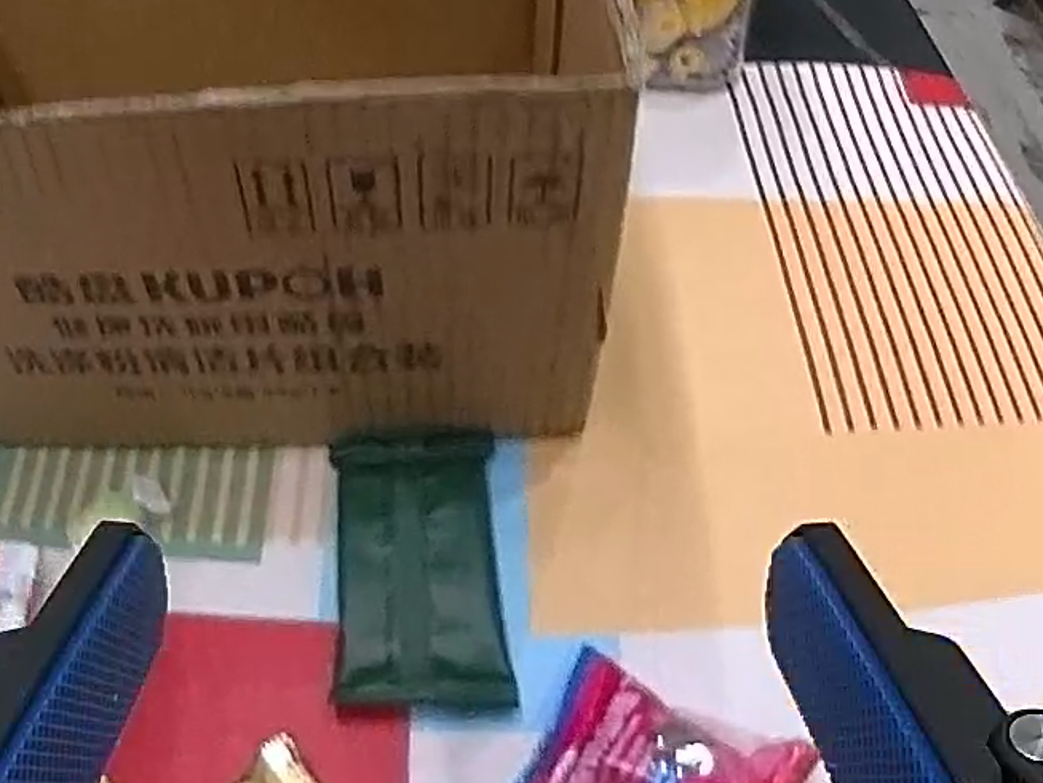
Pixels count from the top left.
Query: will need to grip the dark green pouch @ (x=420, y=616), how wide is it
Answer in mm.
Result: roughly 48 mm
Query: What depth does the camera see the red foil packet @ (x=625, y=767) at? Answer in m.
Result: roughly 0.22 m
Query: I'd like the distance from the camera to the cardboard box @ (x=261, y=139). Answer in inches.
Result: roughly 9 in
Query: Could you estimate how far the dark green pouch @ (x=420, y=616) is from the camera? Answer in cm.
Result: roughly 27 cm
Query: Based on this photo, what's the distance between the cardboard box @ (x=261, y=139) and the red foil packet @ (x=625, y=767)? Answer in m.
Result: roughly 0.18 m
